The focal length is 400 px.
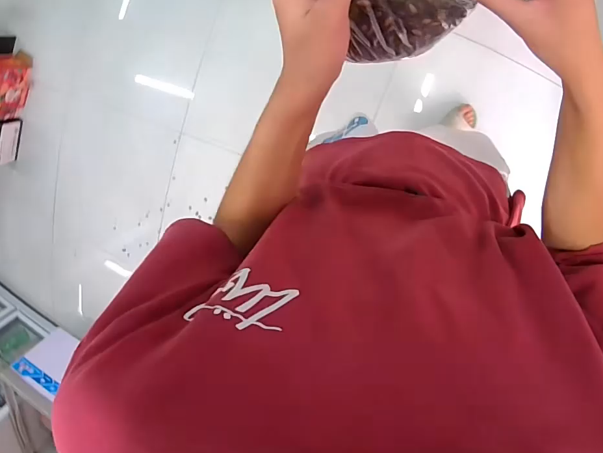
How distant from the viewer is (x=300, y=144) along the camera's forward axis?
0.37 metres

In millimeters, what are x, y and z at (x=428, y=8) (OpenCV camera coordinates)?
(105, -185, 290)

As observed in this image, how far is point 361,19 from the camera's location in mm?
301

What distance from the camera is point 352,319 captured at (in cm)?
27.7

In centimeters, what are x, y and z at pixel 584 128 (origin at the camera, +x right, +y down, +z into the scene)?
(23.2, -8.2, 26.3)

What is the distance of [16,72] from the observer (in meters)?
1.77

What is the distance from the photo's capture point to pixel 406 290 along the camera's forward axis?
1.028 feet

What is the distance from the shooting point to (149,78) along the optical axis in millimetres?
1735

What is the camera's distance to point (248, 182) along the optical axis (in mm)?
387

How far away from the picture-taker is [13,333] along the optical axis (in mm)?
2289

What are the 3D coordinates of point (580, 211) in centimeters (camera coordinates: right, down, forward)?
(28.2, -1.6, 33.4)

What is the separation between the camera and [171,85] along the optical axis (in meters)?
1.73
